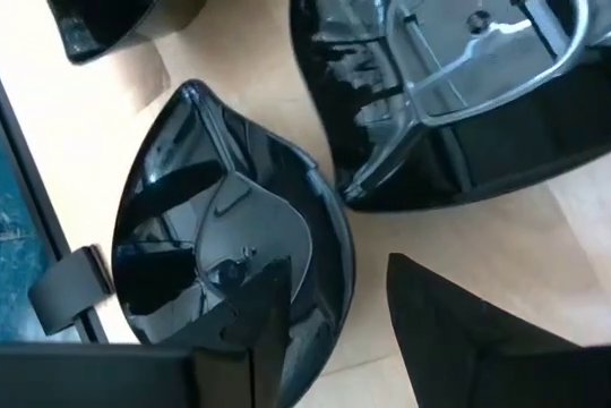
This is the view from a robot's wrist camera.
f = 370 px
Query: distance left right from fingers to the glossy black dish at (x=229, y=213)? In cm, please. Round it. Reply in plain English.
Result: About 3 centimetres to the left, I think.
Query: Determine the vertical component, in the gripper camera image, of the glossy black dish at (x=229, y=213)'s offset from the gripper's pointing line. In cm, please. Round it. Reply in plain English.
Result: 2 centimetres up in the tool frame.
